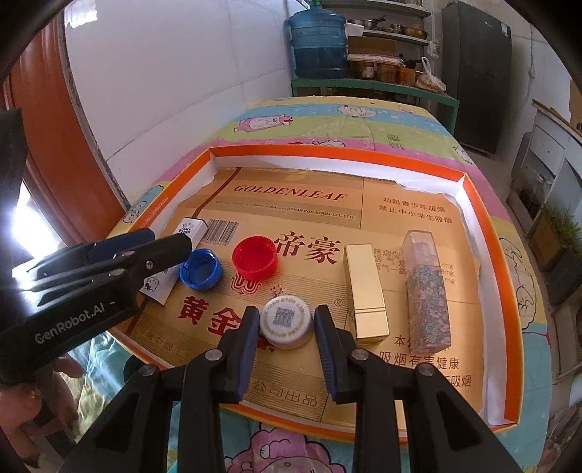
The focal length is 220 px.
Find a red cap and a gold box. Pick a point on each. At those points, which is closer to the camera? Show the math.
Red cap: pixel (255, 253), depth ≈ 15.4 cm
Gold box: pixel (366, 319), depth ≈ 10.7 cm
Compare the depths: 10.7 < 15.4
Closer: gold box
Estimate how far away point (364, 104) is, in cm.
44.0
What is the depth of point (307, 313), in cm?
11.5
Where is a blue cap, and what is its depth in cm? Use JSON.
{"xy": [200, 271], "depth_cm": 15.4}
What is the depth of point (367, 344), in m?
0.11
